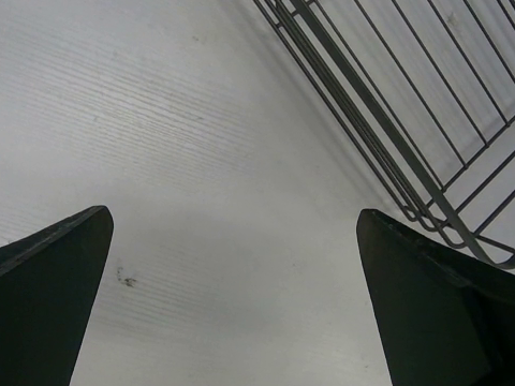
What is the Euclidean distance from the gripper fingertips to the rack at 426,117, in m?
0.275m
